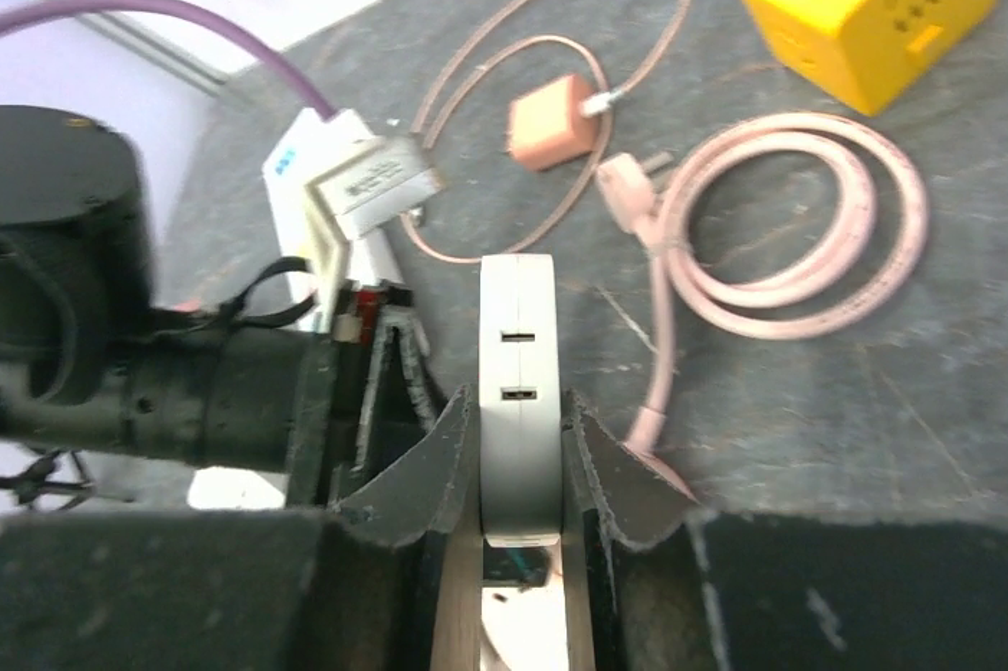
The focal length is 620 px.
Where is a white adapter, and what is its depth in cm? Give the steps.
Position in the image: (519, 351)
Endpoints: (518, 254), (522, 545)
Size in pixels = √((522 - 518)² + (545 - 254)²) = 291 px
Physical size ≈ 6.2 cm
Depth = focal length · physical size / size in pixels = 620 · 6.2 / 291 = 13.2 cm
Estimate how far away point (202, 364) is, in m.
0.21
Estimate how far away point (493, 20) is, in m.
0.46
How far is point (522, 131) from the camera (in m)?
0.35
